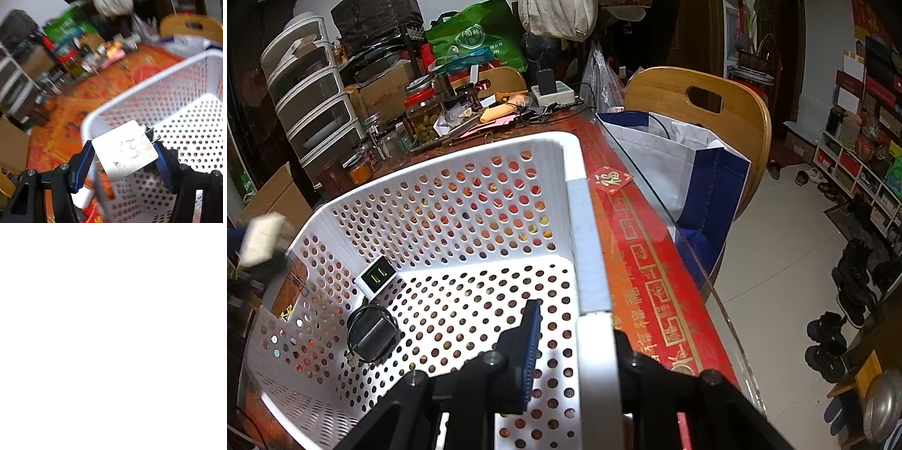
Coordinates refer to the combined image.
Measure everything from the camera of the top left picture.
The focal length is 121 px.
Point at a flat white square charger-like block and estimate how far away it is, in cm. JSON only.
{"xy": [125, 151], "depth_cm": 11.4}
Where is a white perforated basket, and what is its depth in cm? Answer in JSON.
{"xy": [166, 80], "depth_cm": 22.5}
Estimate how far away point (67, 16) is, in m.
0.75
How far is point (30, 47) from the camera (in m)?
0.67
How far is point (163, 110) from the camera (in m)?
0.27
